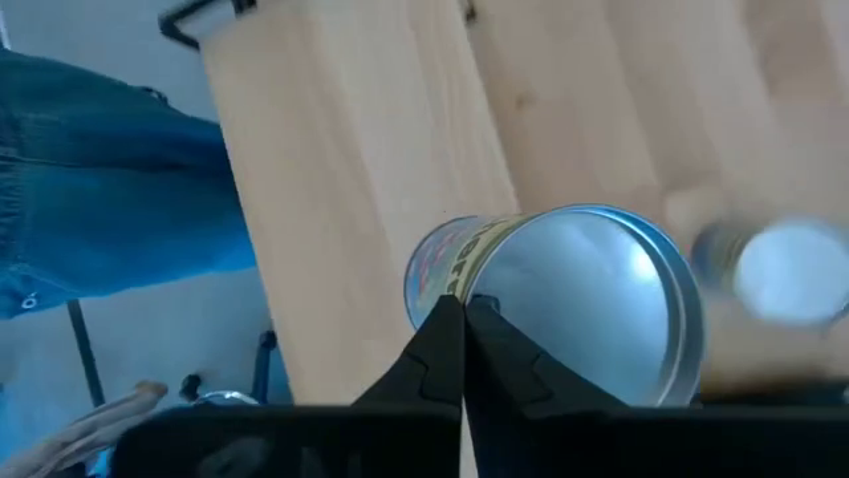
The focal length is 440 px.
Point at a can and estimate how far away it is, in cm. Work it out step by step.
Pixel: (776, 263)
Opposite edges: (770, 223), (770, 321)
Apparent size = 321 − 223 = 98 px
True size ≈ 6.1 cm
Distance = focal length × true size ÷ apparent size = 440 × 6.1 ÷ 98 = 27.4 cm
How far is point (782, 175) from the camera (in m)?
0.342
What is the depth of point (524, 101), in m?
0.398
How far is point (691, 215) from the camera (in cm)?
36.3
